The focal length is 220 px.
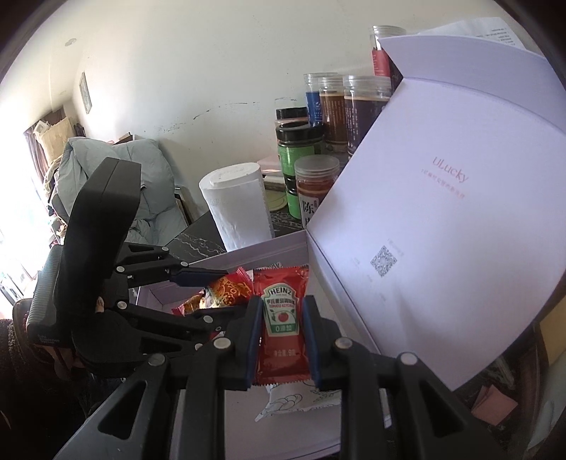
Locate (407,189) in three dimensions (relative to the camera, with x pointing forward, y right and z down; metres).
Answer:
(0.148, 0.101, -0.044)

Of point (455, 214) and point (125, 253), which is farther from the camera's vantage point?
point (125, 253)

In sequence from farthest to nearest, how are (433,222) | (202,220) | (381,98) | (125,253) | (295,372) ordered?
(202,220) > (381,98) > (125,253) > (433,222) > (295,372)

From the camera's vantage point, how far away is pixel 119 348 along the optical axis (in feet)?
0.261

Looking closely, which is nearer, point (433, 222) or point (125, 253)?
point (433, 222)

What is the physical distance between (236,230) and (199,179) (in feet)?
1.860

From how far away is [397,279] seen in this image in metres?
0.141

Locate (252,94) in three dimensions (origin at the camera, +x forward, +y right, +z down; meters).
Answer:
(0.400, -0.065, -0.337)

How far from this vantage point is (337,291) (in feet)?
0.660

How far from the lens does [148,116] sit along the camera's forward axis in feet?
2.162

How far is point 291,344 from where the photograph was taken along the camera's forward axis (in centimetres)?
10.2

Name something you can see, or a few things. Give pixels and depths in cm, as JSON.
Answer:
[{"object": "red Heinz ketchup sachet", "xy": [282, 315], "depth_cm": 11.3}, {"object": "candy packet", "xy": [230, 288], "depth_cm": 18.2}]

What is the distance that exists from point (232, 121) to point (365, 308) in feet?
1.711

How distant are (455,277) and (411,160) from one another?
102mm

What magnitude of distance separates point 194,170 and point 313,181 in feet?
1.987

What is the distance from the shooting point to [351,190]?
20.5cm

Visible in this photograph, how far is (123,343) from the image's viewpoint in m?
0.084

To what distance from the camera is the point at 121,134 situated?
90.6cm
